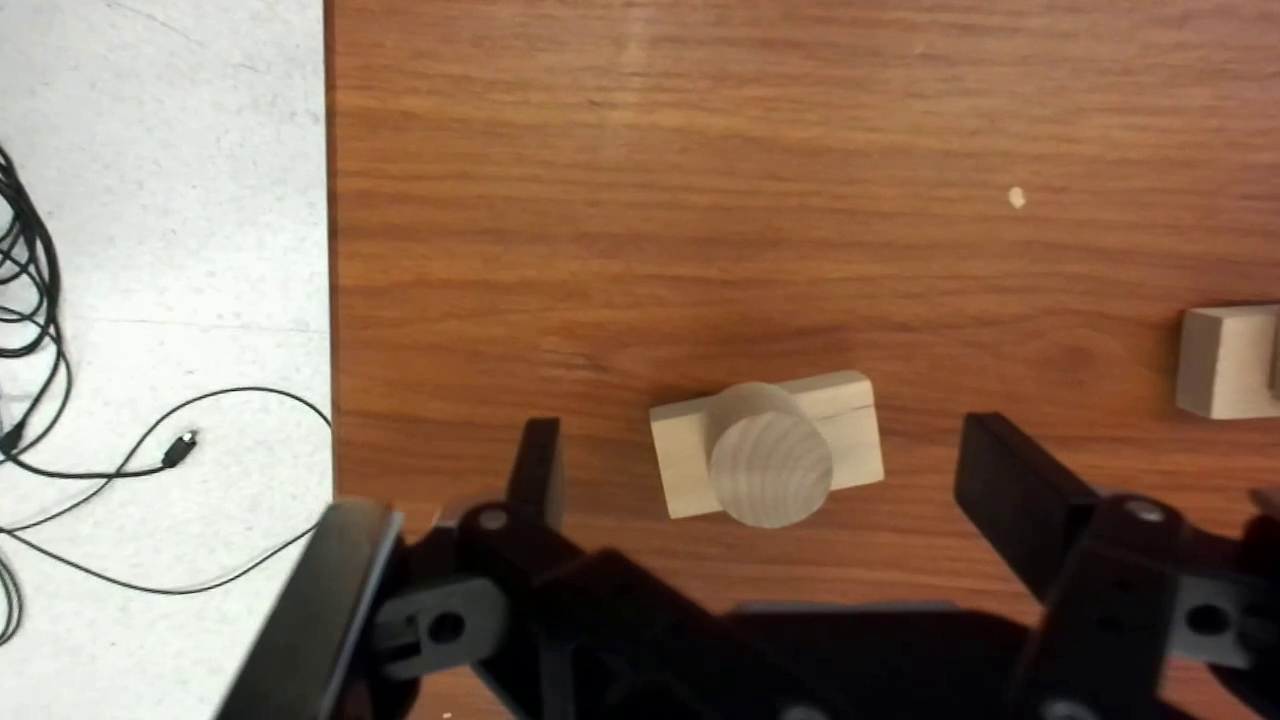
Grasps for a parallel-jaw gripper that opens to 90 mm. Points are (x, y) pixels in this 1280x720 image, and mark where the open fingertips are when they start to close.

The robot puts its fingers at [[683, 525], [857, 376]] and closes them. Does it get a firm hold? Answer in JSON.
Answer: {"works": true}

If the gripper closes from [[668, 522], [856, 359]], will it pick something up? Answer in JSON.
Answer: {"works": true}

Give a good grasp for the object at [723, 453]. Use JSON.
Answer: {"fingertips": [[715, 321], [765, 554]]}

